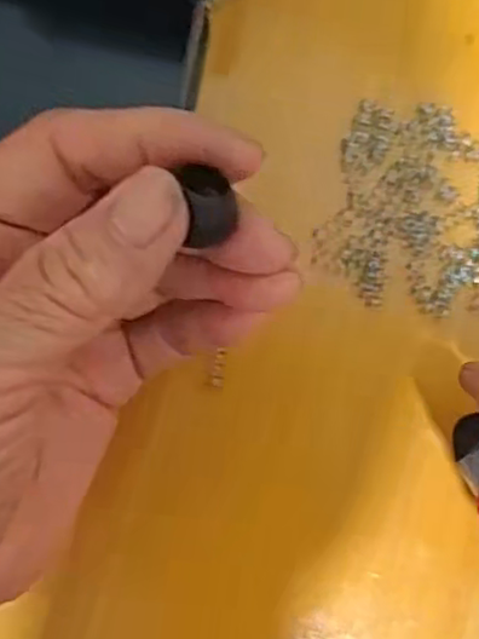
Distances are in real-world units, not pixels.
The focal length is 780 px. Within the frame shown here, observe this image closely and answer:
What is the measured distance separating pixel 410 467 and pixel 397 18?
6.87 inches

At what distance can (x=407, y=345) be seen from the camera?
295 mm

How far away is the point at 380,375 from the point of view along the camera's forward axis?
29.5cm

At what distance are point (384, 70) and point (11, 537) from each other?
0.216 meters

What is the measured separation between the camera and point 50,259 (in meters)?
0.168

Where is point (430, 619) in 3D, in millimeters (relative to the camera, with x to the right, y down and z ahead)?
(74, 116, 288)

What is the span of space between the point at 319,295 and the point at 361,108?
0.243 ft

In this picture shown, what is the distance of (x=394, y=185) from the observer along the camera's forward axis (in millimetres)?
300

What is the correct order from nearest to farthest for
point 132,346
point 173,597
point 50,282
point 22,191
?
point 50,282 → point 22,191 → point 132,346 → point 173,597

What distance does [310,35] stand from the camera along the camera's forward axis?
306mm

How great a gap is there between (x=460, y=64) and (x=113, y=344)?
0.592 ft

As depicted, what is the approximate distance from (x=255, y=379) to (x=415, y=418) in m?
0.064

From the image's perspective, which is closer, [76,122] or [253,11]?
[76,122]

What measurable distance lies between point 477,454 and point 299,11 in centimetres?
18.2

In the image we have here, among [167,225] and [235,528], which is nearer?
[167,225]

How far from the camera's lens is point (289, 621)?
289mm

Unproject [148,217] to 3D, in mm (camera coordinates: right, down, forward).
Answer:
(-19, -21, 166)

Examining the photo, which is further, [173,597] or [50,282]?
[173,597]

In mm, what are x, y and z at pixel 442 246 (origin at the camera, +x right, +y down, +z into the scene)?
(79, -28, 297)

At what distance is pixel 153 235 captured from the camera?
167mm

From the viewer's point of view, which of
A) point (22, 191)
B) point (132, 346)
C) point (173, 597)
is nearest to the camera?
point (22, 191)

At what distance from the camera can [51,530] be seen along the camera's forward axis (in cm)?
20.8

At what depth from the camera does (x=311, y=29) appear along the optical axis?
0.306 m
